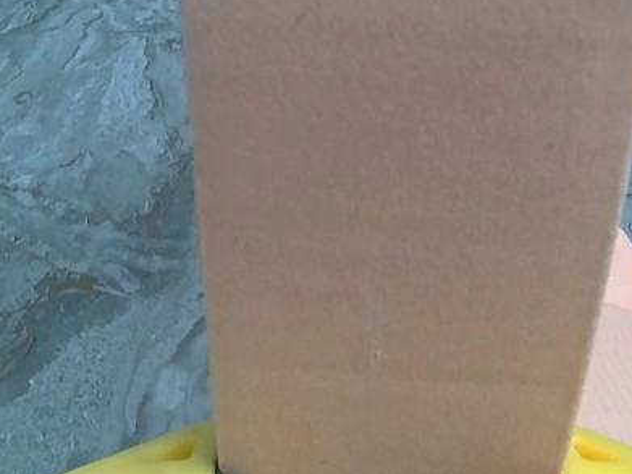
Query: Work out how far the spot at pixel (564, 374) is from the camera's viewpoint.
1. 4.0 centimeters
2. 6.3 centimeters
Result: 2. 6.3 centimeters
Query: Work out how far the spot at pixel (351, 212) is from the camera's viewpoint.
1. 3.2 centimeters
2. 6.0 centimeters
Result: 2. 6.0 centimeters
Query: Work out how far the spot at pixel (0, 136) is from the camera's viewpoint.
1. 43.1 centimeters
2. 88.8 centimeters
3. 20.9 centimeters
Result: 1. 43.1 centimeters
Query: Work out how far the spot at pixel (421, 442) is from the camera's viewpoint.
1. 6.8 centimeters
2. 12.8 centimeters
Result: 1. 6.8 centimeters
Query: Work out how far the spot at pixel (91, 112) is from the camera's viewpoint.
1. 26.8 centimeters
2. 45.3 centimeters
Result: 2. 45.3 centimeters
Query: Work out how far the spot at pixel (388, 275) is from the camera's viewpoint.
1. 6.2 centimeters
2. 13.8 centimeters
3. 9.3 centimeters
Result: 1. 6.2 centimeters
